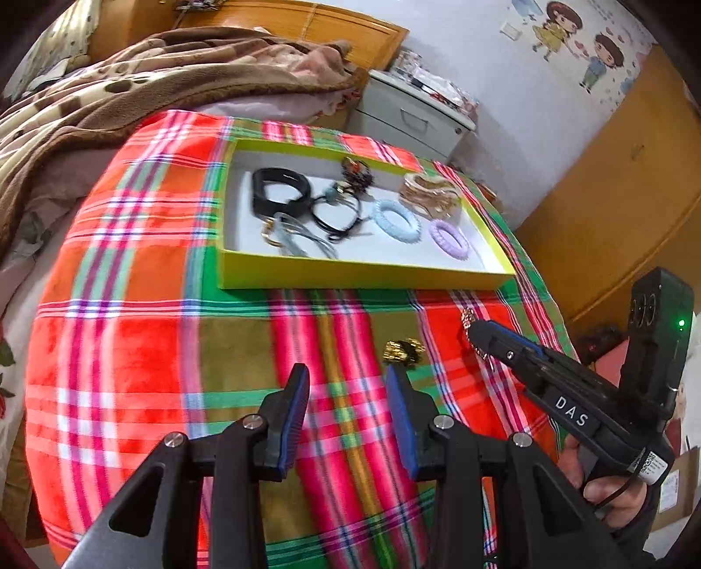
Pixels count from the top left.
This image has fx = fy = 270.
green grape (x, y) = No green grape in this image
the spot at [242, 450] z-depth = 64 mm
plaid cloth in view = Yes
